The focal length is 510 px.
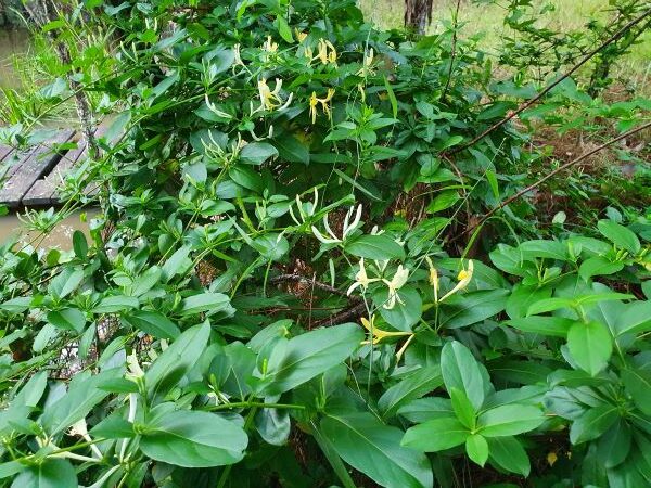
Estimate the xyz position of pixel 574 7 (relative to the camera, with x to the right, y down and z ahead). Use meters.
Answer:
(1.54, -1.47, 3.16)

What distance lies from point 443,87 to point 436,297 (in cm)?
61

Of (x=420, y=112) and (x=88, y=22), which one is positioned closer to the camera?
(x=420, y=112)

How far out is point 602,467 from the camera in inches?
15.3

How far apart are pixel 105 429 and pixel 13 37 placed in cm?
712

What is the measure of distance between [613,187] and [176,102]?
1358 mm

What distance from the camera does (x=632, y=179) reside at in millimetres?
1615

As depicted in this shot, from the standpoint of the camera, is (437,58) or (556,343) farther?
(437,58)

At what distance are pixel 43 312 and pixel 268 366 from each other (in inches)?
16.8

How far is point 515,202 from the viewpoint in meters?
0.96

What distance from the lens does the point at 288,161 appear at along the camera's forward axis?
0.83m

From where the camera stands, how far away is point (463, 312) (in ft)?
1.65

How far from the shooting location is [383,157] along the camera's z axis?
2.45 feet

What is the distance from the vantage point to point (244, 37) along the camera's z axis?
0.91 metres

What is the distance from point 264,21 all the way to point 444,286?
2.32ft

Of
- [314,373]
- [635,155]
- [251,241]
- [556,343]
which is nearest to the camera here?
[314,373]

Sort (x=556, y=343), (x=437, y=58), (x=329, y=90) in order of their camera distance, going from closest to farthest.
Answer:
(x=556, y=343) < (x=329, y=90) < (x=437, y=58)

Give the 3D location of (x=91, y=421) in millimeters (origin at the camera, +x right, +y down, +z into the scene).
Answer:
(-260, 197, 567)

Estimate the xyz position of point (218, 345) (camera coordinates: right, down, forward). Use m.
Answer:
(-0.09, 0.09, 0.43)

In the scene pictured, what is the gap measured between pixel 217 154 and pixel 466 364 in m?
0.49

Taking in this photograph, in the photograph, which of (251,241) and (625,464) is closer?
(625,464)

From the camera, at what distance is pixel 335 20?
3.22 ft

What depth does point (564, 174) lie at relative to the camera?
1.53 metres
